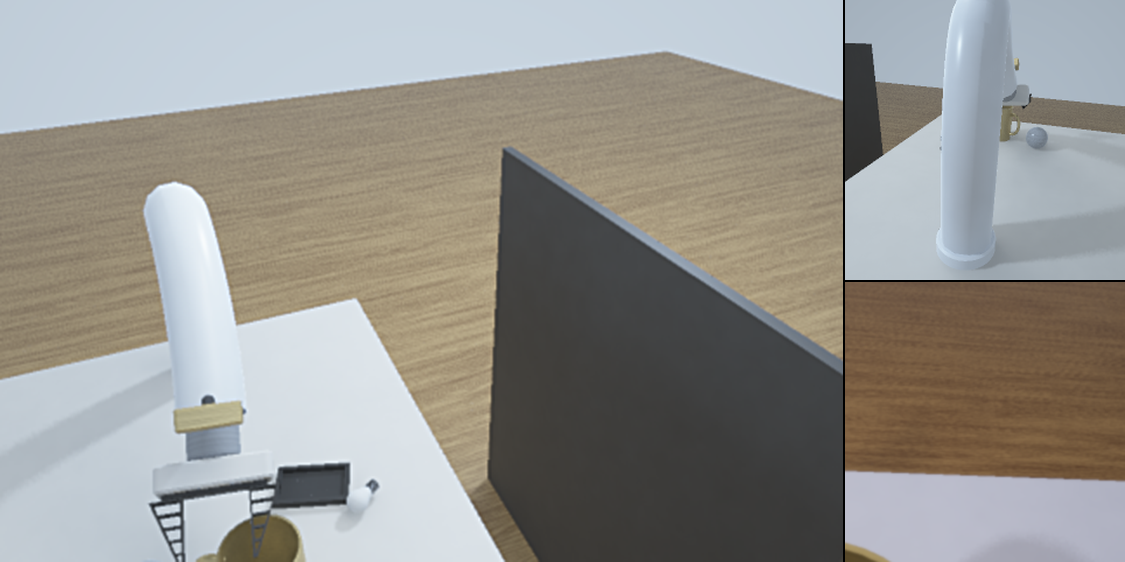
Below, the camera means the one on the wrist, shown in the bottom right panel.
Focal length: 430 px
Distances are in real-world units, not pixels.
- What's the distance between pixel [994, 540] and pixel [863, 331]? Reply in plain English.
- Straight line: 2.03 meters.
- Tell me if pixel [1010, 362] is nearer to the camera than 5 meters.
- Yes
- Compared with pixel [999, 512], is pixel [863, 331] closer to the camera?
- No
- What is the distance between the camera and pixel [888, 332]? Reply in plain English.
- I'd say 2.20 meters.
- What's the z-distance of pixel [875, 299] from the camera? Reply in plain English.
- It's about 2.54 meters away.
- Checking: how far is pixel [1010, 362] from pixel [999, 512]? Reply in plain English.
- 1.86 meters
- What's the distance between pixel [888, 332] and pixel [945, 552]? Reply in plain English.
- Around 2.04 meters, point to point.
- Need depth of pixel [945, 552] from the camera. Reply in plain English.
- I'd estimate 0.28 meters.
